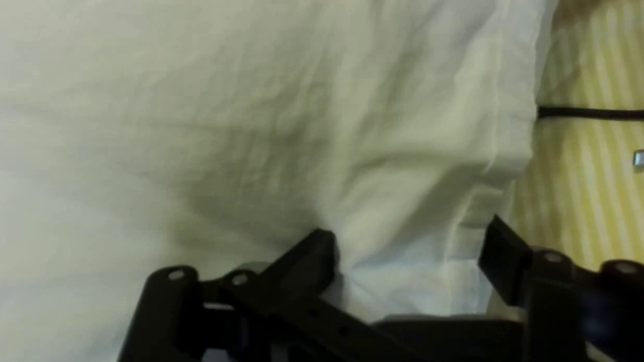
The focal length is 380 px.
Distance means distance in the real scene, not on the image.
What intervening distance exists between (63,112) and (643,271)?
0.20m

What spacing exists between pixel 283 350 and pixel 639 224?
20.3 centimetres

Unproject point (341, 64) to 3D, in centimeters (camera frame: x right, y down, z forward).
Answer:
(0.8, -4.5, 14.9)

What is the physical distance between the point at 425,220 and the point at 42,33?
0.16 metres

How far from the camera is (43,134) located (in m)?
0.15

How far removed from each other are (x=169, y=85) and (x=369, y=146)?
0.08m

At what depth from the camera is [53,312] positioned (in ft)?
0.46

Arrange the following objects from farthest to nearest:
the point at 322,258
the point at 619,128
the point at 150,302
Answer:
1. the point at 619,128
2. the point at 322,258
3. the point at 150,302

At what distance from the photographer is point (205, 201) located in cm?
14.7

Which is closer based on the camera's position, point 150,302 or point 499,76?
point 150,302

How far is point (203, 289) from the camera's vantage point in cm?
11.0

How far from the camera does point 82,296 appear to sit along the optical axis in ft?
0.46

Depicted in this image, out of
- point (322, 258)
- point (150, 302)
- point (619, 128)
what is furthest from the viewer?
point (619, 128)

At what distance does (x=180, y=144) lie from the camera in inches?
5.70

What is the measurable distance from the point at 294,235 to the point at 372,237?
0.03 m

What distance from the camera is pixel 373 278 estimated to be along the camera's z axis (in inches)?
5.55

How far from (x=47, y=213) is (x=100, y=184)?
2.2 cm

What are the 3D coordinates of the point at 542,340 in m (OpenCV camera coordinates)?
(0.045, 0.033, 0.077)

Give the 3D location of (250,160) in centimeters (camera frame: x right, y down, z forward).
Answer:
(-2.7, -0.8, 14.7)

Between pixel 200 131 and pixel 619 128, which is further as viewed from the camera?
pixel 619 128

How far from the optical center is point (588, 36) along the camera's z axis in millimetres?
241

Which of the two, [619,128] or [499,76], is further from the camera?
[619,128]

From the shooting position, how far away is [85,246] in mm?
143
